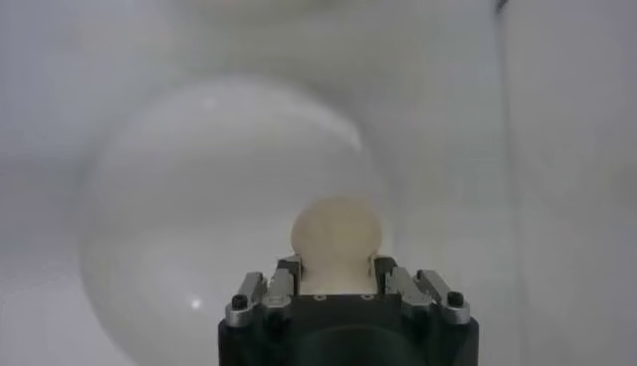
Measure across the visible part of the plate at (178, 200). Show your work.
Real span ≈ 30.8 cm
Opposite edges: (95, 308), (330, 108)
Span in pixels = √((330 - 95)² + (308 - 108)²) = 309 px
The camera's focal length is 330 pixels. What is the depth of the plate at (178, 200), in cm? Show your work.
Depth = focal length × real span / span in pixels = 330 × 30.8 / 309 = 32.9 cm
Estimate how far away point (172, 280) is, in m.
0.330
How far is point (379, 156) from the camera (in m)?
0.390
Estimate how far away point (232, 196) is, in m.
0.346
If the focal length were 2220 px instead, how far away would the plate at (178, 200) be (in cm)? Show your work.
Depth = focal length × real span / span in pixels = 2220 × 30.8 / 309 = 221.3 cm
